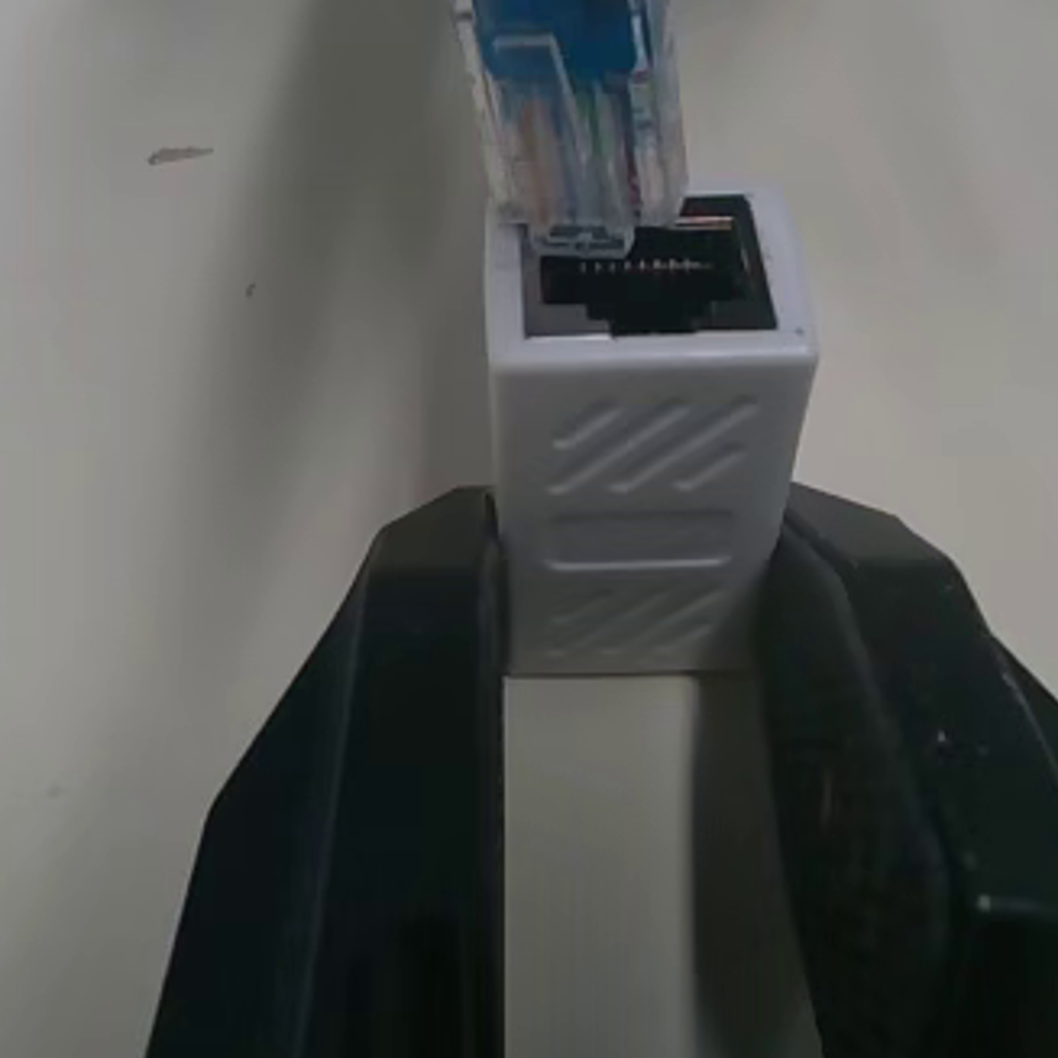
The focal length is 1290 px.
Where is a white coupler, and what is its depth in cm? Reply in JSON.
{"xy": [648, 406], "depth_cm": 7.9}
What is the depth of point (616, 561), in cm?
8.8
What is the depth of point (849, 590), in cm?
7.6
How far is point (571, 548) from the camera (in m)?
0.087
